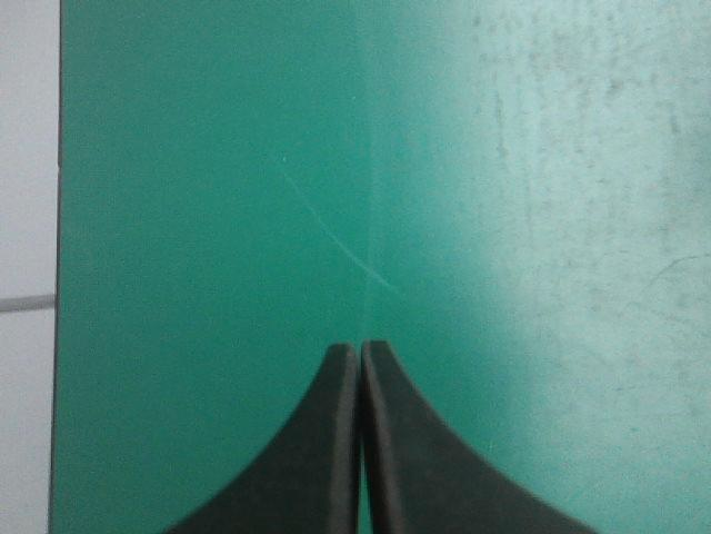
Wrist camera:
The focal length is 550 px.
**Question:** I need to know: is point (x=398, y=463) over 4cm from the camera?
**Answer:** Yes.

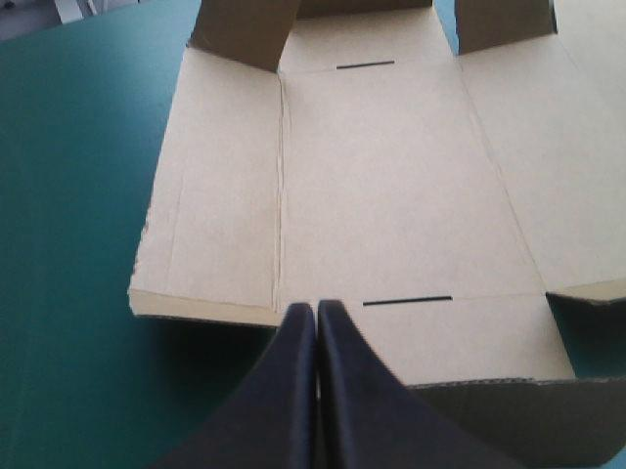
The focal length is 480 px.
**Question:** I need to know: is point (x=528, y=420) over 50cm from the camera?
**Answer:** No.

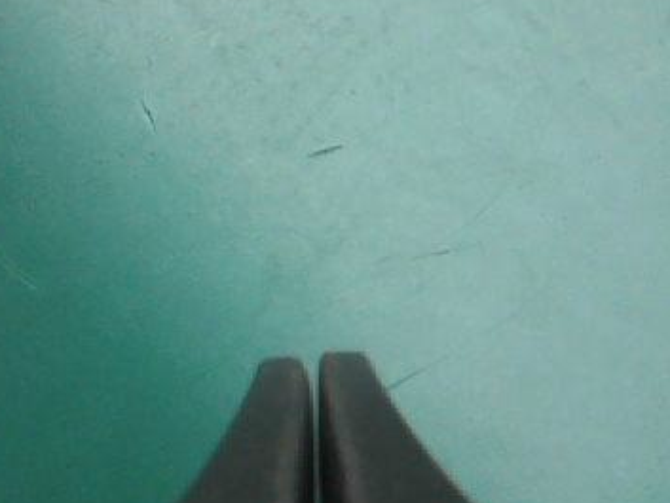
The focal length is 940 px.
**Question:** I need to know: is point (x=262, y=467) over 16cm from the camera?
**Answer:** No.

